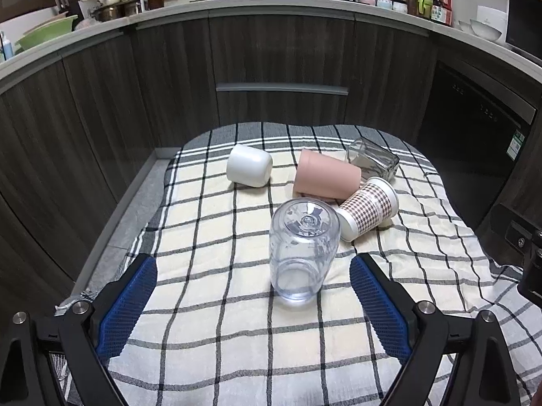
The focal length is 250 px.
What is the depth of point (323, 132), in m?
0.589
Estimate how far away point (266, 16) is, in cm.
82.1
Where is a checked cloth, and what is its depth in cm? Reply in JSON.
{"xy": [216, 359], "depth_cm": 22.6}
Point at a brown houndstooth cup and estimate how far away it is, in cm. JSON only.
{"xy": [374, 203], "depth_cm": 32.7}
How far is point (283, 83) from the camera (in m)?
1.015
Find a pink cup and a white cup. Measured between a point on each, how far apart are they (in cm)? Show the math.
Pink cup: pixel (322, 175), depth: about 38.1 cm
White cup: pixel (248, 164), depth: about 41.0 cm
Offset in the image plane: about 11.8 cm
Depth offset = 41.0 - 38.1 = 2.9 cm
Total distance = sqrt(offset in the image plane^2 + depth offset^2) = sqrt(11.8^2 + 2.9^2) = 12.2 cm
